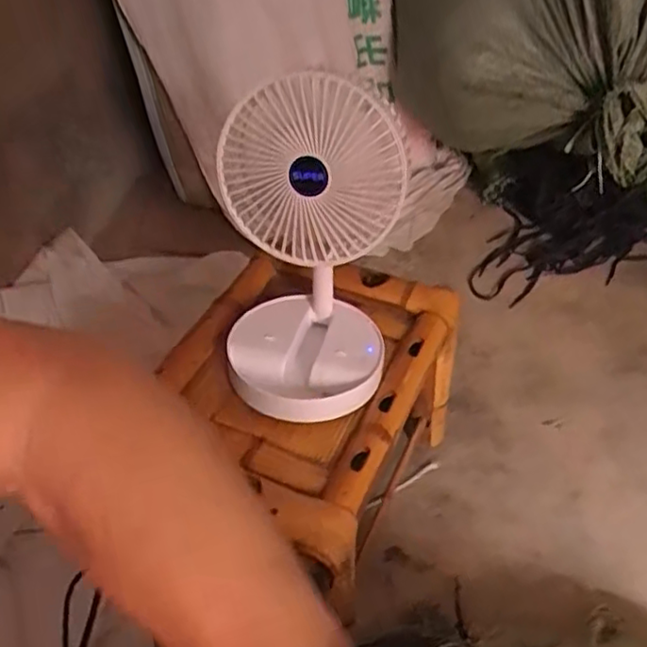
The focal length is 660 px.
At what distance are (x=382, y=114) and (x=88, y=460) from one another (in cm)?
37.2

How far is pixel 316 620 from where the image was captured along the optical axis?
20.4 centimetres

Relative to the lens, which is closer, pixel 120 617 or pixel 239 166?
pixel 239 166

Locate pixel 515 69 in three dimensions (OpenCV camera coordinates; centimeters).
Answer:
(30.9, -40.9, 107.3)

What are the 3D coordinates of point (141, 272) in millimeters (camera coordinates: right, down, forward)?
(-338, -95, 1230)

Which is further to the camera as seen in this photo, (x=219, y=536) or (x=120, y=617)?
(x=120, y=617)

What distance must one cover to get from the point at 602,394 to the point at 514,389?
131 millimetres

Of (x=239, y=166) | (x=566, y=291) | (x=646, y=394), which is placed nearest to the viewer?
(x=239, y=166)

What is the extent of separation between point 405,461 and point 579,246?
2.019ft

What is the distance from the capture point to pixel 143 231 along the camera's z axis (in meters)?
1.292

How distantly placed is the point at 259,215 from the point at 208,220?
0.734 metres

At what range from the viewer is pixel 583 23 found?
101.0 centimetres

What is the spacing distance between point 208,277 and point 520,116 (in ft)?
1.964

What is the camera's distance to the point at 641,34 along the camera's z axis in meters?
0.955

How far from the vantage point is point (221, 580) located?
201mm

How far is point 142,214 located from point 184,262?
0.153 m

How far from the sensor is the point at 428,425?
882 mm

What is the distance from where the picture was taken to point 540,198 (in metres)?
1.248

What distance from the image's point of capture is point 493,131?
1141mm

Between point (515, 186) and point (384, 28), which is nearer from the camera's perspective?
point (384, 28)

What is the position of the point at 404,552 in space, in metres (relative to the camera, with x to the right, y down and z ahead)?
(0.100, 0.283, 0.807)

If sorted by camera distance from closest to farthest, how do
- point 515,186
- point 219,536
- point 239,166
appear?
point 219,536 < point 239,166 < point 515,186

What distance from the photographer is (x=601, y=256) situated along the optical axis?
1240 mm
